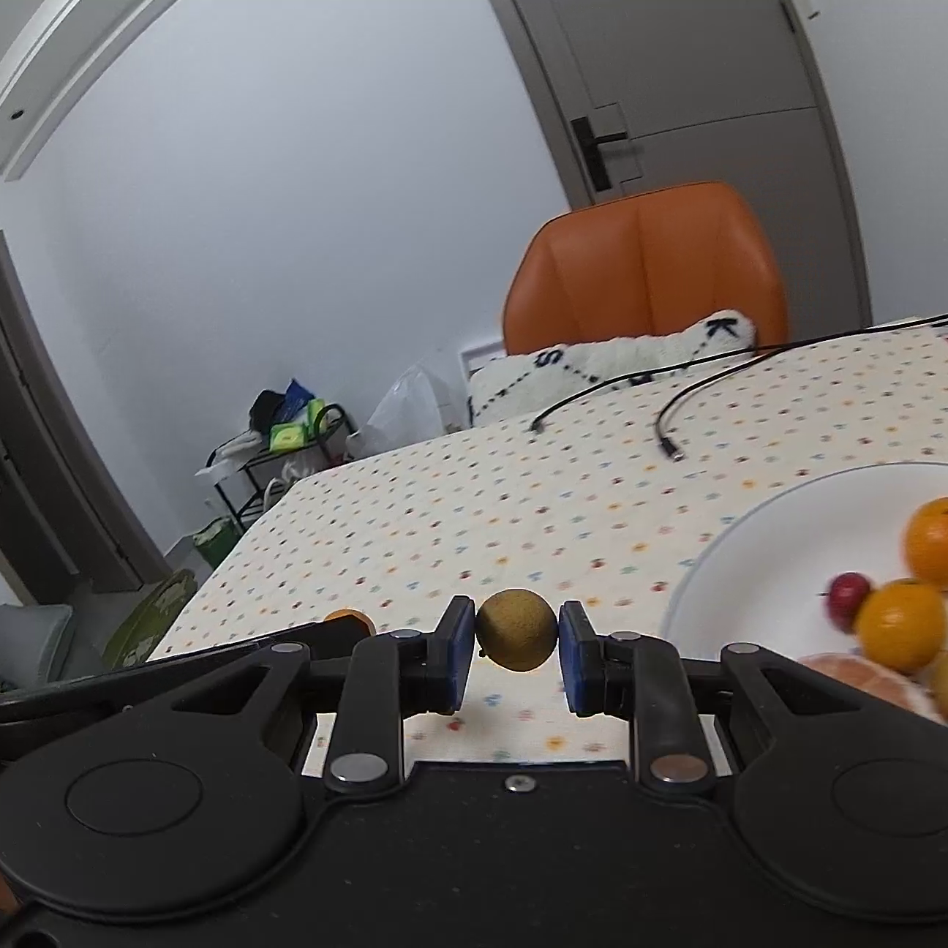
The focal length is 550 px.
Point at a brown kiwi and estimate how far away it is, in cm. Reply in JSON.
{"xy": [514, 622], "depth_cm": 12.4}
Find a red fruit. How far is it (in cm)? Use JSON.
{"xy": [848, 589], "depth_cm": 19.0}
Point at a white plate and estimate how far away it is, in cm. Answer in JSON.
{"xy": [758, 583], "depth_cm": 22.0}
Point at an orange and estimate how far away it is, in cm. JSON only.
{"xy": [945, 540], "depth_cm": 17.3}
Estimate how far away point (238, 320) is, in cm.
182.1
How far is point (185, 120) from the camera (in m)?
1.405
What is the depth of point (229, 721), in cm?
6.1
